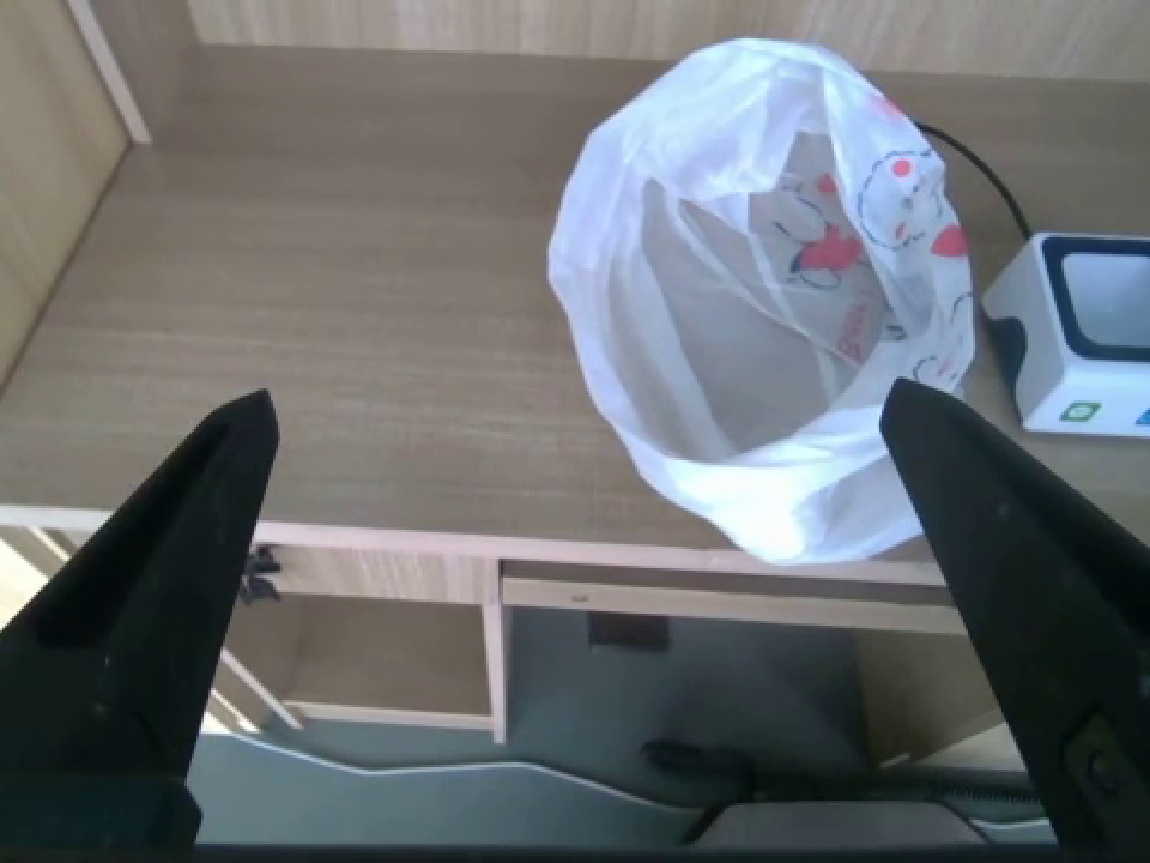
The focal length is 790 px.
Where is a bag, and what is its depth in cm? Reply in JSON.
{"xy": [760, 274], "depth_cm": 54.7}
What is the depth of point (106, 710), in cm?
7.9
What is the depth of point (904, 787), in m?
1.04
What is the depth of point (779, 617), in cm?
57.0
